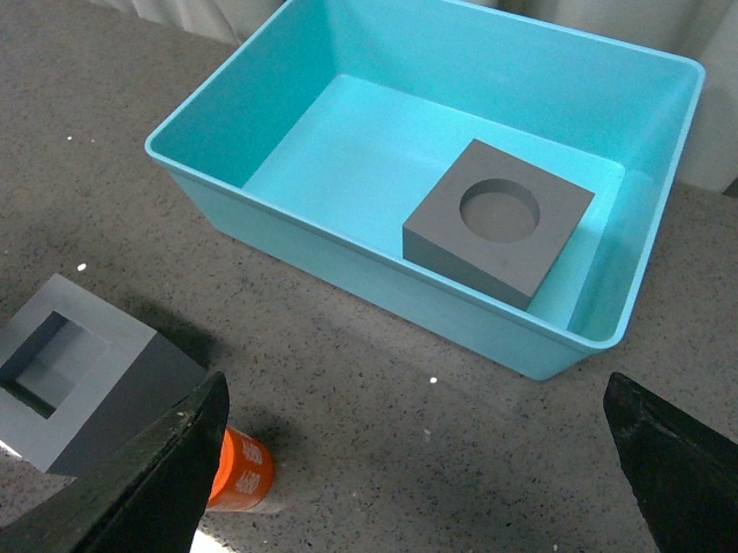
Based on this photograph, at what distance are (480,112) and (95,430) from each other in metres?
0.396

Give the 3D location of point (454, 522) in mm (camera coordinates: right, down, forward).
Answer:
(53, 149, 281)

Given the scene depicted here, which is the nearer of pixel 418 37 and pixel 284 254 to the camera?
pixel 284 254

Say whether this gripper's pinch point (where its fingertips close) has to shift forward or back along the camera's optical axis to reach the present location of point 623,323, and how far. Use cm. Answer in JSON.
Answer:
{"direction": "forward", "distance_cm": 12.6}

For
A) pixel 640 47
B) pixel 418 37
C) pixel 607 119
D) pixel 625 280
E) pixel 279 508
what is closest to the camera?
pixel 625 280

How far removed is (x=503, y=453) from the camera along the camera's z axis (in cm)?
29.9

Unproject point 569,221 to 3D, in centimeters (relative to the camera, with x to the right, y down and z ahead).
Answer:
(12.3, -3.7, 28.3)

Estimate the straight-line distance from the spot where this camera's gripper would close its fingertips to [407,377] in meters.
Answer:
0.232

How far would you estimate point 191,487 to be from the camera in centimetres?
8.2

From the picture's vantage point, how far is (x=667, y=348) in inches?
12.81

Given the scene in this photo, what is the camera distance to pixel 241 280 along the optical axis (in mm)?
373

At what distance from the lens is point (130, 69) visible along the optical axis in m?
0.516

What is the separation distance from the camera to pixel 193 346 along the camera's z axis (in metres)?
0.349

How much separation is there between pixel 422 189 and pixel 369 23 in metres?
0.164

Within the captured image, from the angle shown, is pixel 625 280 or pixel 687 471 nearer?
pixel 687 471

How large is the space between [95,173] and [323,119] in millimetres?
228

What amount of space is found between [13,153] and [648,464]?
0.586m

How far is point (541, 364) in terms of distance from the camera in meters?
0.283

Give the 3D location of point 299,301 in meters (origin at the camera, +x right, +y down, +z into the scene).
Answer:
(-0.055, 0.015, 0.361)

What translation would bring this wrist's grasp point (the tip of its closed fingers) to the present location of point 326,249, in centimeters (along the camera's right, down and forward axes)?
(-3.6, -4.4, 19.9)

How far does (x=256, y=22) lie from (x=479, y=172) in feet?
1.028

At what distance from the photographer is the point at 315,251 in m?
0.314

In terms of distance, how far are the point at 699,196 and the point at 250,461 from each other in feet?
1.340

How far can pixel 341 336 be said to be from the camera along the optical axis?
1.129ft

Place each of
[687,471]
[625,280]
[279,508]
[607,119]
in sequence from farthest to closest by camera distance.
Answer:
[607,119] → [279,508] → [625,280] → [687,471]

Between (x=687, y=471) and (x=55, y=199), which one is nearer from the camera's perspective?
(x=687, y=471)

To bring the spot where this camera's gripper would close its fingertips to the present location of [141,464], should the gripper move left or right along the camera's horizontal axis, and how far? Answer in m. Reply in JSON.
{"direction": "left", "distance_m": 0.043}
